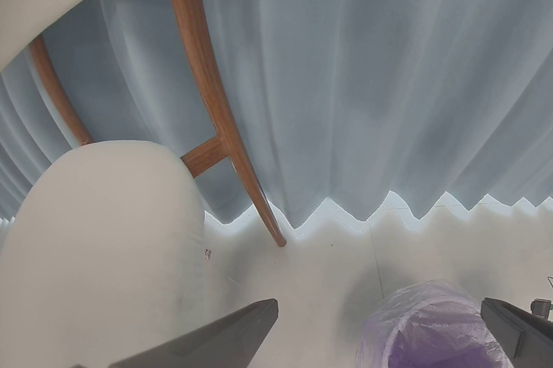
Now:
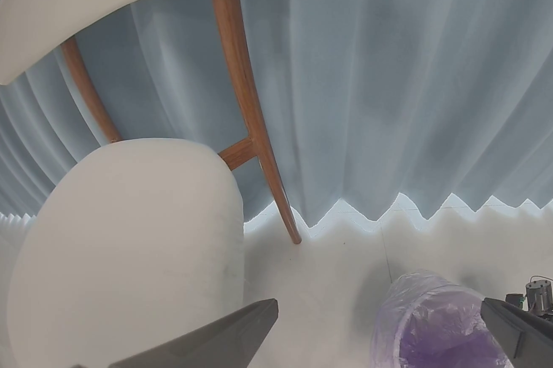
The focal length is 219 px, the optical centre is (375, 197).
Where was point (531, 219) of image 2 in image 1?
[526, 217]
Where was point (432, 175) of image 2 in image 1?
[425, 173]
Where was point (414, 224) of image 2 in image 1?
[405, 223]
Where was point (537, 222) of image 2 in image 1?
[531, 221]
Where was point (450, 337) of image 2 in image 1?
[442, 349]
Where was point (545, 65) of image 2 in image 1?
[547, 58]
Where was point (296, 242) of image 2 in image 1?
[280, 245]
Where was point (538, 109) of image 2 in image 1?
[538, 104]
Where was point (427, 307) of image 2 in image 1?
[416, 323]
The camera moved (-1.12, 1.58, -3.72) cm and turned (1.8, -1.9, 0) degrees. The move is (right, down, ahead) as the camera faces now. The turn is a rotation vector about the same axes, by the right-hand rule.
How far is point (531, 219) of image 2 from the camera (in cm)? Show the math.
In image 1: (526, 217)
Lens distortion: too large to triangulate
Estimated depth ≈ 85.7 cm
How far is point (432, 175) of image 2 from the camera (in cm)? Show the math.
In image 1: (425, 173)
Lens distortion: small
Without the rotation = (425, 173) rotated by (-1.8, 1.9, 0) degrees = (433, 180)
Disparity in y = 180 - 175 = 5 px, too small to triangulate
Estimated depth ≈ 61.7 cm
